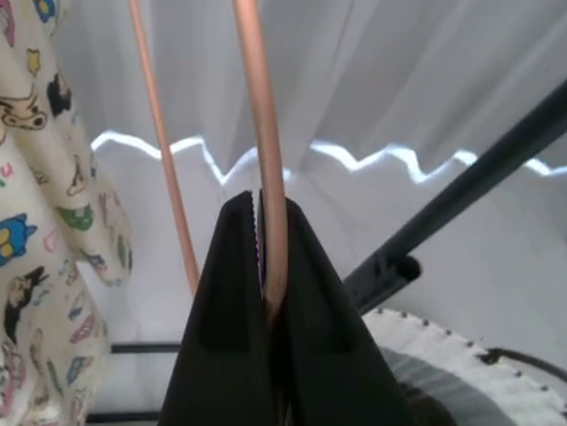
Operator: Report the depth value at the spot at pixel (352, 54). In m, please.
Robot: 0.98 m
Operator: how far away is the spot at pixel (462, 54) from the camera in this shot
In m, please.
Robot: 1.07 m
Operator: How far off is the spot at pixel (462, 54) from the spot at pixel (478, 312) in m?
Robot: 0.64 m
